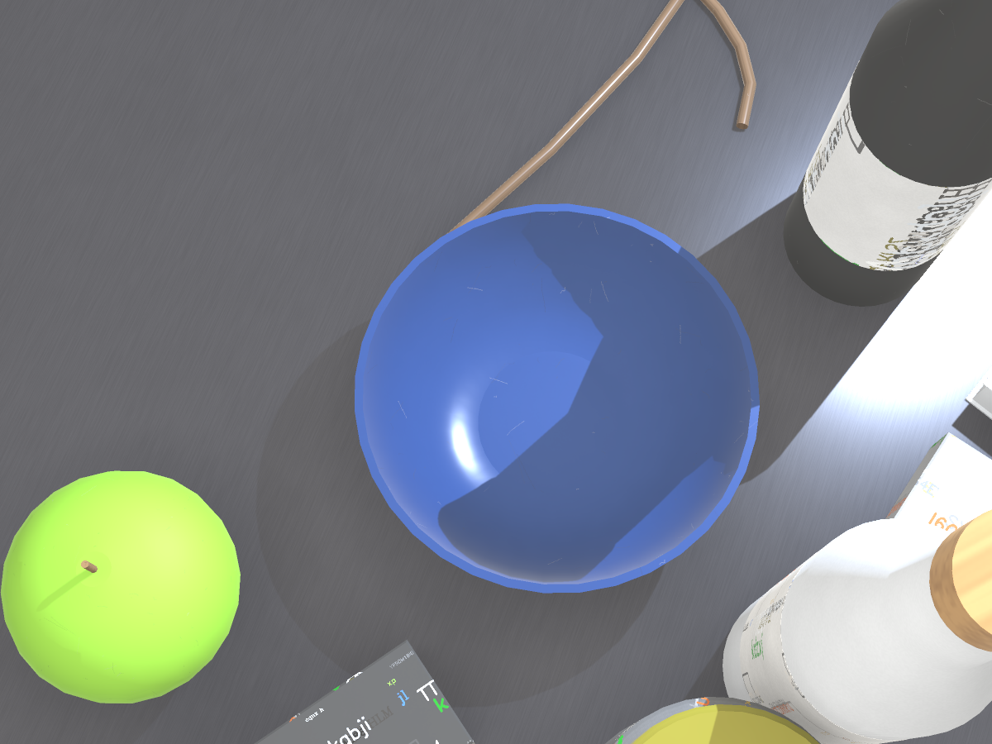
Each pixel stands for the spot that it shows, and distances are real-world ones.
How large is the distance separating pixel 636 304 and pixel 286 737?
0.677 ft

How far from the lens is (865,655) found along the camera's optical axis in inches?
14.35

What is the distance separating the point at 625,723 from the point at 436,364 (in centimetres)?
15.2

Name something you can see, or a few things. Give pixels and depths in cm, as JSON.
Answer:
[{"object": "bowl", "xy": [556, 398], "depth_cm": 55.0}]

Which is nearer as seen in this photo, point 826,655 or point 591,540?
point 826,655

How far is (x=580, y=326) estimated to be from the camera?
55.6 centimetres

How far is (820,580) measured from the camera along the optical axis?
387mm

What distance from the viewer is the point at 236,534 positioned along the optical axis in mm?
540

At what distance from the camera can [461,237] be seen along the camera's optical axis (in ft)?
1.718

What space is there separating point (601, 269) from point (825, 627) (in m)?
0.203

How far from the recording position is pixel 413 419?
1.753 feet

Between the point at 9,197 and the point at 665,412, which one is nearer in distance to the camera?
the point at 665,412

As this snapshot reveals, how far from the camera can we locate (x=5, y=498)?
21.42 inches

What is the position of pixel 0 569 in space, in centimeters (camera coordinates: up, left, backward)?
(-7.5, 18.8, -53.6)

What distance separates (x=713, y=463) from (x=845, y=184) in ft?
0.362

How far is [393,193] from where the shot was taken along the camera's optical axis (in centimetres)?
58.0

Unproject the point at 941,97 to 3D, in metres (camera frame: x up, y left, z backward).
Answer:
(0.081, -0.132, -0.419)

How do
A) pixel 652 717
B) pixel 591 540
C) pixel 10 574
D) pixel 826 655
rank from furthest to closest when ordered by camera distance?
pixel 591 540 > pixel 10 574 > pixel 652 717 > pixel 826 655
